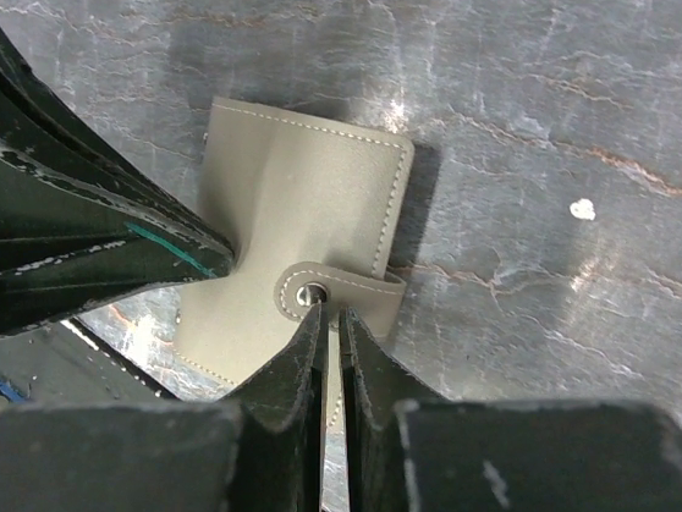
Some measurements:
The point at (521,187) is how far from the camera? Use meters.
About 0.151 m
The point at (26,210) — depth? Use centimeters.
About 12.8 cm
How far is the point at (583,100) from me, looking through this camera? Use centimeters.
About 14.1 cm
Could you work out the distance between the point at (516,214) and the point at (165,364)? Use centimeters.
About 16.2 cm
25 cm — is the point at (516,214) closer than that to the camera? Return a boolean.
True
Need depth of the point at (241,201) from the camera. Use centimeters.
About 17.0 cm
